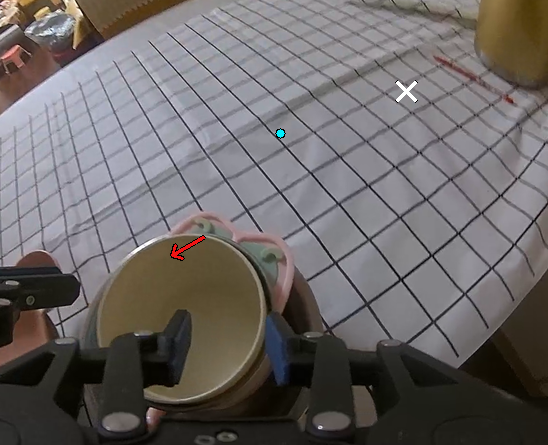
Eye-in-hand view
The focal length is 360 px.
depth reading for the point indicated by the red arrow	22.1 centimetres.
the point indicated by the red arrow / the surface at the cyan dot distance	23.6 centimetres.
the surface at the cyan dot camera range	40.8 centimetres.
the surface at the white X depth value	41.9 centimetres.
